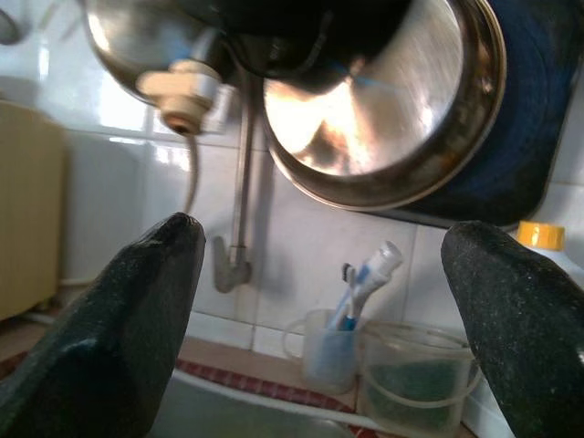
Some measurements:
Depth ordering question: point x=457, y=378 in front of point x=79, y=98 relative to the camera? Write 1 for yes and 0 for no.
Answer: 1
How much is the distance from point x=457, y=378 to point x=317, y=404?
Answer: Approximately 155 millimetres
Identify whichever of point x=111, y=183 and point x=317, y=404 lies farther from the camera.
Answer: Point x=111, y=183
Let me know the depth of point x=188, y=72.
Answer: Approximately 296 millimetres
